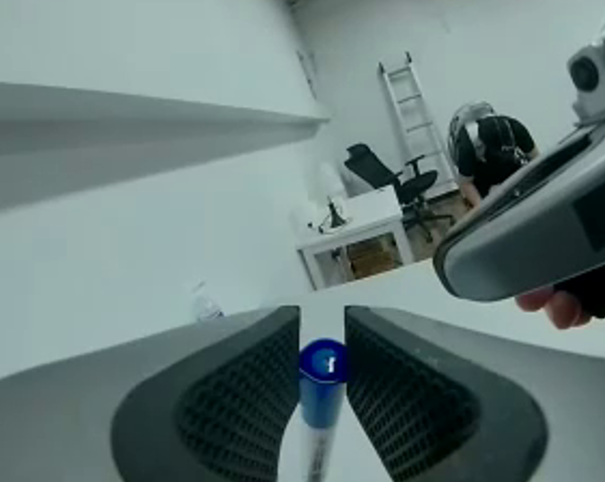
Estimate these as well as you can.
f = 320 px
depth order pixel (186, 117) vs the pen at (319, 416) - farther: Pixel (186, 117).
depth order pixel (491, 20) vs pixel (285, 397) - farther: Pixel (491, 20).
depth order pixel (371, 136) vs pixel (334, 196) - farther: Pixel (371, 136).
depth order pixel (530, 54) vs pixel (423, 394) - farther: Pixel (530, 54).
